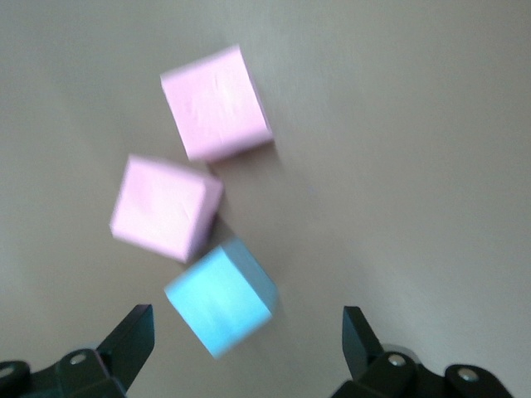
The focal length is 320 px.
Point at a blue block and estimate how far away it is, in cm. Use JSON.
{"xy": [221, 300], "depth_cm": 24.5}
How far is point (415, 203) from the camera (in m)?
0.282
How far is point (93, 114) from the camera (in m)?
0.302
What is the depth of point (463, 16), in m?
0.266
